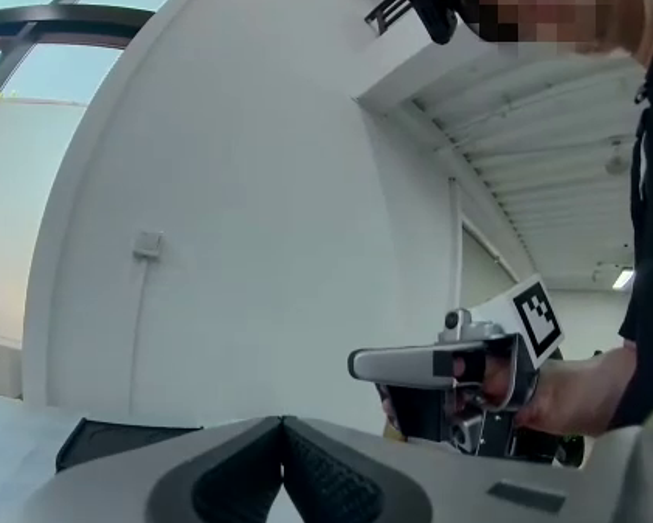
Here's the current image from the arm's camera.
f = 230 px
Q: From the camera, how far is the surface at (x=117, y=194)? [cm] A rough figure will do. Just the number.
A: 58
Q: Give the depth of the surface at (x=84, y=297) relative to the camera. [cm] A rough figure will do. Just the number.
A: 48
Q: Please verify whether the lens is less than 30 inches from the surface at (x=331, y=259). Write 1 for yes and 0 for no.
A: 0
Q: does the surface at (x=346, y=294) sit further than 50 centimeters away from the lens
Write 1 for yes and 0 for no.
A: 1
